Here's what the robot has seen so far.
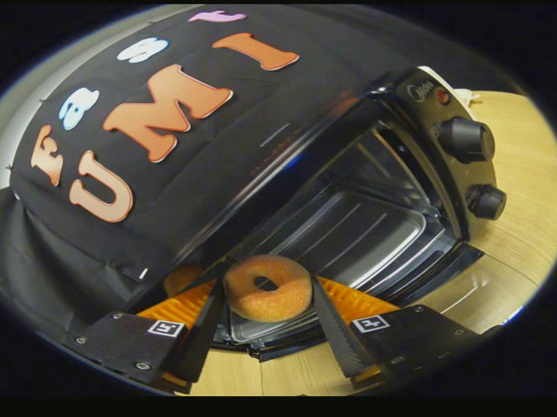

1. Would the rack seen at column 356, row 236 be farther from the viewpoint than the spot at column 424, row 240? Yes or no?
Yes
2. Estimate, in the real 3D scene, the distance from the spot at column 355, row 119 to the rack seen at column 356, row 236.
0.131 m
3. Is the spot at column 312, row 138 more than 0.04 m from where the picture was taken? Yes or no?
Yes
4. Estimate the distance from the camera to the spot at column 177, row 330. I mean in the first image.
0.061 m
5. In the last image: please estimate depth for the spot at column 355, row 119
0.090 m
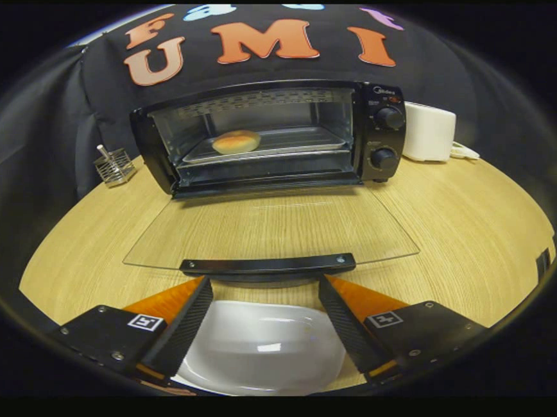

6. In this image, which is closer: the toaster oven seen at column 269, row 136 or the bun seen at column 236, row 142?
The bun
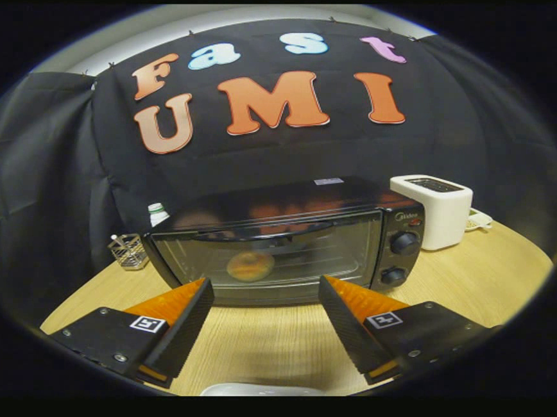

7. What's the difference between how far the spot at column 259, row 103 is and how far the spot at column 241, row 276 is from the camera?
0.348 m
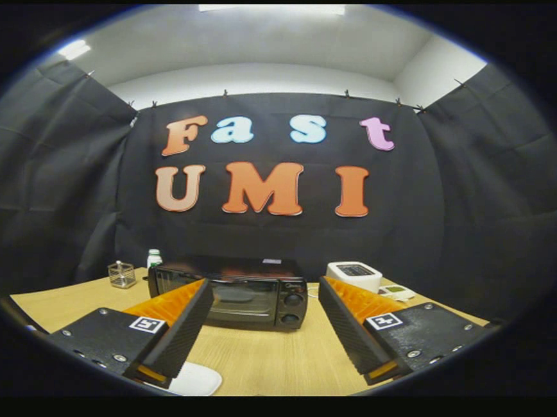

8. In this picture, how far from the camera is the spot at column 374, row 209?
0.891 m
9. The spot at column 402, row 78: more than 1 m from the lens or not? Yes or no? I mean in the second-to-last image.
No
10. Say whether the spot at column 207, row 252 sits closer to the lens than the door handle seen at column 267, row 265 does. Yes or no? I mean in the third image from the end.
No
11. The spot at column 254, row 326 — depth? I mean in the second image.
0.135 m
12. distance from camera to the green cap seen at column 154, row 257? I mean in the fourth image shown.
0.580 m
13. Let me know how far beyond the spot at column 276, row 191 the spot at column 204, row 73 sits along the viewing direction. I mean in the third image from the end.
0.246 m
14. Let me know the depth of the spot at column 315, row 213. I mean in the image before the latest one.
0.232 m
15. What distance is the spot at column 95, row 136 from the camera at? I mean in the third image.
0.671 m
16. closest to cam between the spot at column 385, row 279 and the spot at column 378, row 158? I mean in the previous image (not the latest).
The spot at column 385, row 279
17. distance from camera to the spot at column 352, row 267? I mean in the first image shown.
0.164 m
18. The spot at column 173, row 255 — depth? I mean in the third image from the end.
0.222 m
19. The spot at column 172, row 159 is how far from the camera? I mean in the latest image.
0.938 m
